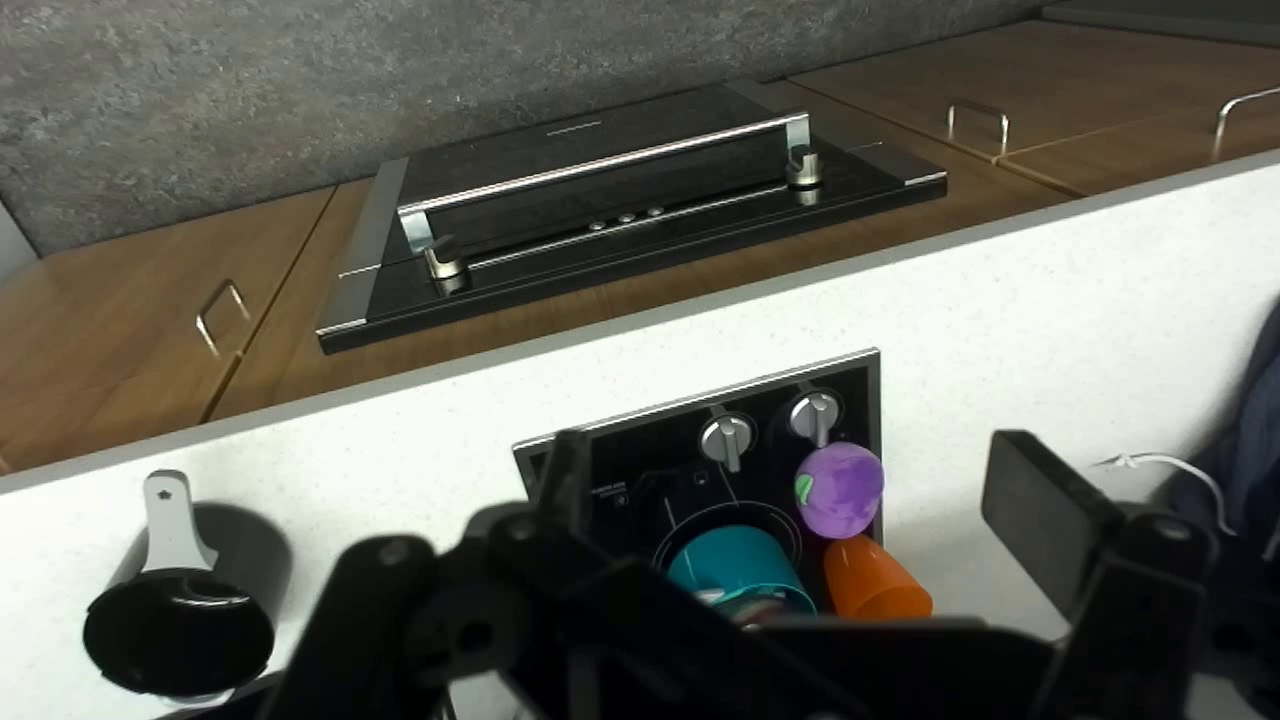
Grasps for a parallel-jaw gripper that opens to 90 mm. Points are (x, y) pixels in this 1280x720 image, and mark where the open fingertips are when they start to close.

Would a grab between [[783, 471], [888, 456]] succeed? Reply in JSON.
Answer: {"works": true}

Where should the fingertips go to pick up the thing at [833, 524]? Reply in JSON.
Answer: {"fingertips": [[787, 473], [883, 456]]}

